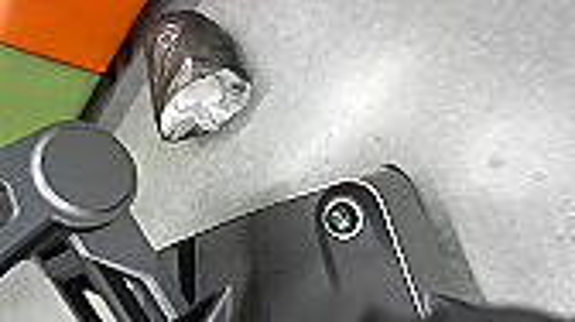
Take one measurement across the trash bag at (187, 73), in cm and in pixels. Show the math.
Actual size ≈ 24.3 cm
Edge pixels: (153, 78), (241, 66)
Size in the image = √((241 - 153)² + (78 - 66)²) = 89 px
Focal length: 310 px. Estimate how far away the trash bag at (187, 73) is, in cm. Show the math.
Distance = focal length × actual size / size in the image = 310 × 24.3 / 89 = 84.6 cm
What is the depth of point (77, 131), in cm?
38.0
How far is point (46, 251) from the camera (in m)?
0.386
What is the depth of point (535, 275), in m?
0.512
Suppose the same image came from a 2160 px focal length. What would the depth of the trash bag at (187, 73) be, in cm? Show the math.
Distance = focal length × actual size / size in the image = 2160 × 24.3 / 89 = 589.8 cm
